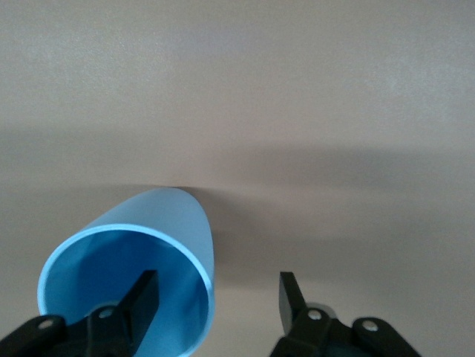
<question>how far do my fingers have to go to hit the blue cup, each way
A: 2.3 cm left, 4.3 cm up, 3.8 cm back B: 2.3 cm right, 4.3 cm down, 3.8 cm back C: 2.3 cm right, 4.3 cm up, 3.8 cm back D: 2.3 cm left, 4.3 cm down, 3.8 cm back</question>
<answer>A</answer>
